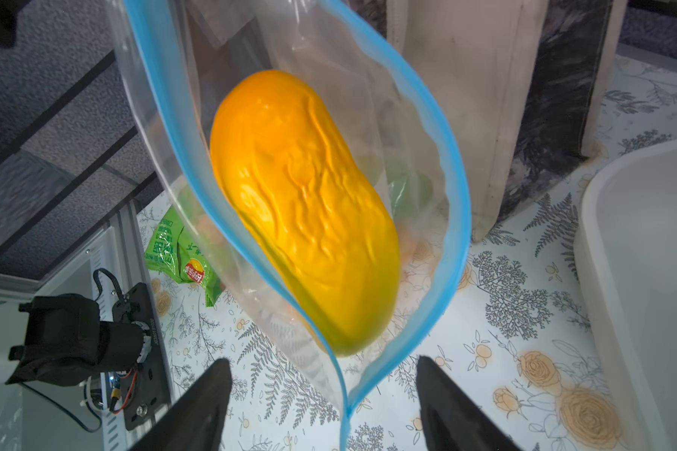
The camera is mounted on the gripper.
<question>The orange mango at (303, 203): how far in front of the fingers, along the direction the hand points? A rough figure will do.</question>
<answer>2cm.</answer>
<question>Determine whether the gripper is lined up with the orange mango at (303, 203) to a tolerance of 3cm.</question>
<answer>No.</answer>
